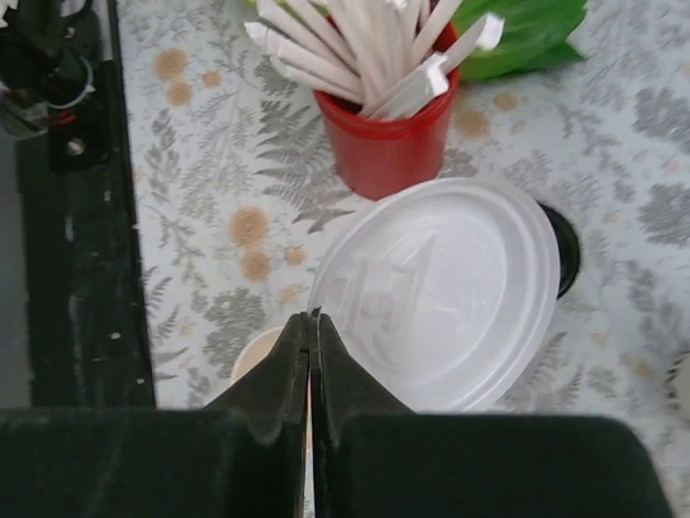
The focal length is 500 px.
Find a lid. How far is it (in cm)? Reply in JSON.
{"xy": [436, 289], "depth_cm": 16.6}
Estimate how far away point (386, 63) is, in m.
0.352
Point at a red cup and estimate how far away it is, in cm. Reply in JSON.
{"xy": [385, 157], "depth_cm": 38.1}
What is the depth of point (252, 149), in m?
0.516
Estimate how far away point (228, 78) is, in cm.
53.9
